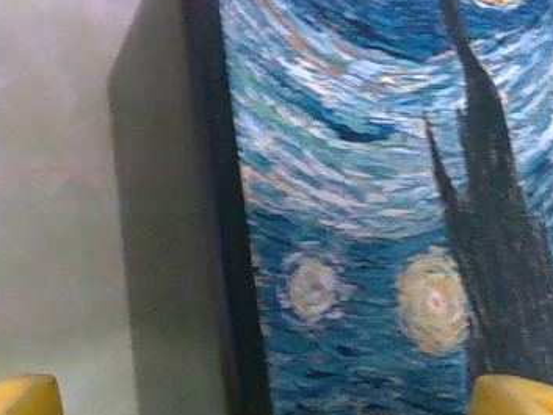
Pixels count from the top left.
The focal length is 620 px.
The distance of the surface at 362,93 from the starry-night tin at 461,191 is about 23mm.
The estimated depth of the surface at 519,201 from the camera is 105mm.
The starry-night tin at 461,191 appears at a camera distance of 101mm.
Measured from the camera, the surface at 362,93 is 97mm away.
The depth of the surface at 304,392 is 84mm.
